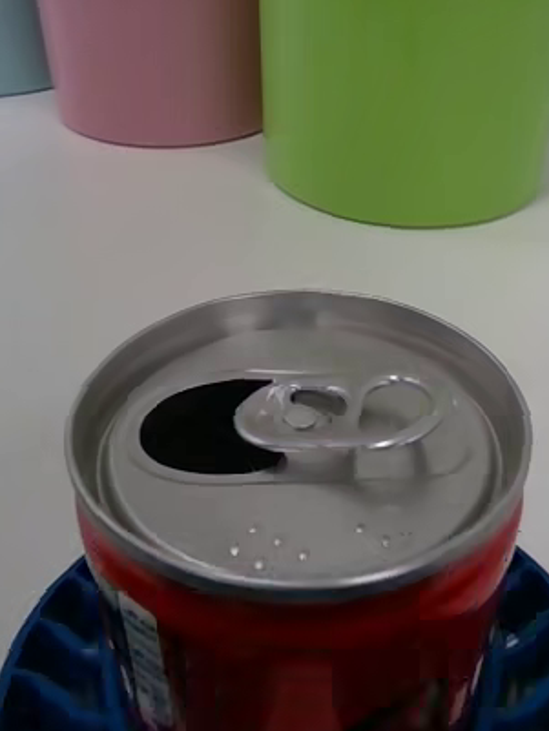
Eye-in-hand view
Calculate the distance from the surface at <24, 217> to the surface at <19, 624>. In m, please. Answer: 0.218m
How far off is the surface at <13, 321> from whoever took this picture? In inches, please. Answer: About 10.8in from the camera.
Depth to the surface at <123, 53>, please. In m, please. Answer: About 0.376m.
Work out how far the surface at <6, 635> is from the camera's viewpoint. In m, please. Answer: Roughly 0.176m from the viewpoint.
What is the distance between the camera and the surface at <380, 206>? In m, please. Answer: Estimated at 0.329m.
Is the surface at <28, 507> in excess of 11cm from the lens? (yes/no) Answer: yes
